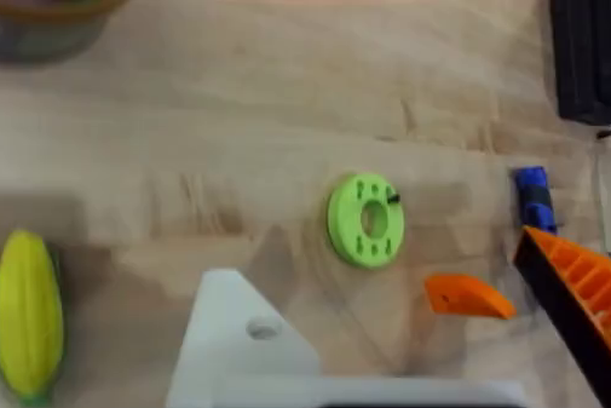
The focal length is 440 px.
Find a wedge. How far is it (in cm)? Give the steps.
Position in the image: (468, 297)
Edges: (425, 292), (506, 298)
Span in the image = √((506 - 425)² + (298 - 292)²) = 81 px
Physical span ≈ 8.6 cm
Distance = focal length · physical span / span in the image = 440 · 8.6 / 81 = 46.7 cm
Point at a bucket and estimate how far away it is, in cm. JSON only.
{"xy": [9, 24], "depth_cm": 20.2}
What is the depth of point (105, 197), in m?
0.293
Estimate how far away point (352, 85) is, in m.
0.444
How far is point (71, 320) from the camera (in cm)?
27.6
